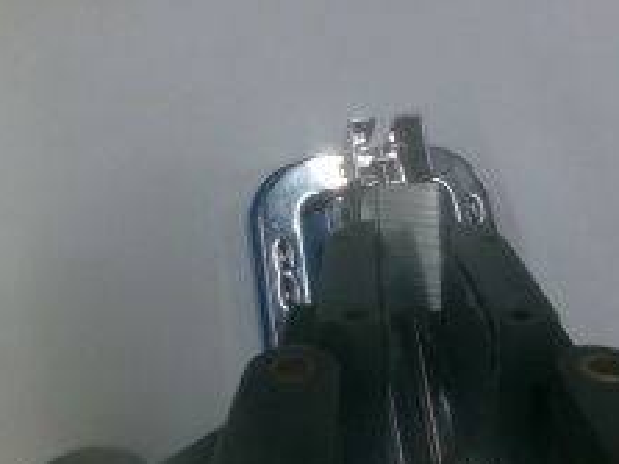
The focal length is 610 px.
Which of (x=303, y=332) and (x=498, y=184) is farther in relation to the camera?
(x=498, y=184)

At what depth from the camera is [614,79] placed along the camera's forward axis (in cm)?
16.5

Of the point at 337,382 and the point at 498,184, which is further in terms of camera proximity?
the point at 498,184

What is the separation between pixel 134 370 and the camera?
0.14 meters

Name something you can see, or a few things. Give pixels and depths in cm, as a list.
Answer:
- staple strip [409,237]: 9.3 cm

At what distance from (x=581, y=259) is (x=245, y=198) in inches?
3.42

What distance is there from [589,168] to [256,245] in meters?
0.09

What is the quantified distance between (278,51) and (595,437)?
5.30 inches

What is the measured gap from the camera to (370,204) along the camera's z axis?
99 mm

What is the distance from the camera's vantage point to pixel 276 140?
158mm

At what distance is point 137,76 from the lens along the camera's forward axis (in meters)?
0.16

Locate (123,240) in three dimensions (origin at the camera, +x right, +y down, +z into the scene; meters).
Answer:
(-0.044, 0.002, 0.149)

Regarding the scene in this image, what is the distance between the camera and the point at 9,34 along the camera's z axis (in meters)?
0.17

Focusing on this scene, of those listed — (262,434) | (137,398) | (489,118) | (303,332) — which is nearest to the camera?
(262,434)

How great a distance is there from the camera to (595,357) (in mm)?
67

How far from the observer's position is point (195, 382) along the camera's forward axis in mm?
140

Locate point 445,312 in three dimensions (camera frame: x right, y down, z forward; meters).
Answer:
(0.021, 0.012, 0.089)

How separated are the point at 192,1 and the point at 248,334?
0.307 ft
